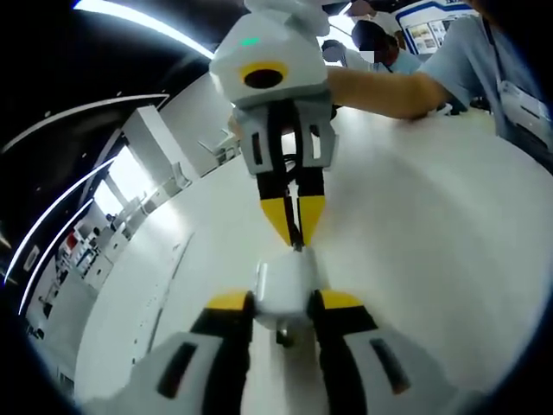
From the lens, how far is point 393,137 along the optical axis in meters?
0.249

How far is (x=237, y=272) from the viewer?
18.3cm

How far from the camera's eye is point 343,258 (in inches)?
5.43

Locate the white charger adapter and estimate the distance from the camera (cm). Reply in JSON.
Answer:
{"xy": [285, 290], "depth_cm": 9.6}

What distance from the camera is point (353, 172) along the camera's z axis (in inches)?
8.95

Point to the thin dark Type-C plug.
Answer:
(298, 246)

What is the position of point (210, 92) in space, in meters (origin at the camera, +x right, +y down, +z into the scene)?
(-1.725, -2.834, 3.621)

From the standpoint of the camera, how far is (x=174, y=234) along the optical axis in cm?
36.4

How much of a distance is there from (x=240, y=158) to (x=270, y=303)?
1.939 feet

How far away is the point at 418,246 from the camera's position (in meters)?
0.107

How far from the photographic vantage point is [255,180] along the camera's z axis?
1.227 ft

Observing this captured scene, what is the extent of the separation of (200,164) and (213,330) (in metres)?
5.071

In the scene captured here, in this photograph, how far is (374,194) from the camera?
0.576ft

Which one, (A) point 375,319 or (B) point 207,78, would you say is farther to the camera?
(B) point 207,78

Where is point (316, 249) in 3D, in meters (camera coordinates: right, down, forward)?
(0.033, 0.039, 0.160)

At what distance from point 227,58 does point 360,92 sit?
0.787 ft

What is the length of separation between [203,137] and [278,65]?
15.932ft

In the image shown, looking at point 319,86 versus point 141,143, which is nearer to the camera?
point 319,86

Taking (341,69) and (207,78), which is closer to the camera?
(341,69)
